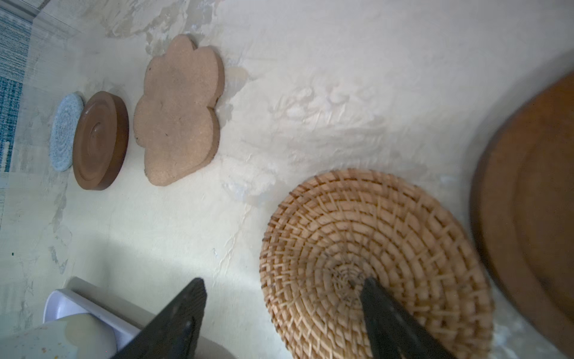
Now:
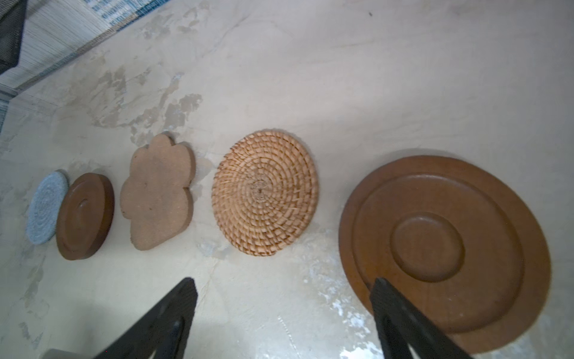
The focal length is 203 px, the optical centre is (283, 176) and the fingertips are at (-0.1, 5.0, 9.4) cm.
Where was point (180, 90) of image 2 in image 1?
out of view
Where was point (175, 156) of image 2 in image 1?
[198, 63]
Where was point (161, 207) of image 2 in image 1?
[180, 133]
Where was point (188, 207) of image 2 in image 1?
[213, 133]
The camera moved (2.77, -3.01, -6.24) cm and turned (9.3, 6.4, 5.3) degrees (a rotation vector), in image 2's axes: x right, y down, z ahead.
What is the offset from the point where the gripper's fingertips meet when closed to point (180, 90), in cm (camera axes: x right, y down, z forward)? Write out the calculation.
Same point in image 1: out of view, so can't triangulate
Depth ≈ 26.3 cm
Right of the camera ≈ -13.5 cm
Down from the camera ≈ -10.5 cm
Offset = (right, down, depth) - fingertips = (-13.5, -10.5, 26.3) - (-0.1, 5.0, 9.4) = (-13.4, -15.5, 16.9) cm
If I closed now, would that point be between the fingertips? no
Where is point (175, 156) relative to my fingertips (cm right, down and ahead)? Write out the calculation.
Same point in image 1: (198, 63)
Lens distortion: small, but non-square pixels can throw off triangulation
Depth ≈ 23.2 cm
Right of the camera = (x - centre x) × depth / focal length = (175 - 283) × 23.2 / 203 = -12.3 cm
Down from the camera = (y - centre y) × depth / focal length = (156 - 176) × 23.2 / 203 = -2.3 cm
Offset = (right, down, depth) - fingertips = (-12.3, -2.3, 23.2) - (-0.1, 5.0, 9.4) = (-12.2, -7.3, 13.8) cm
If I closed now, would that point be between the fingertips? no
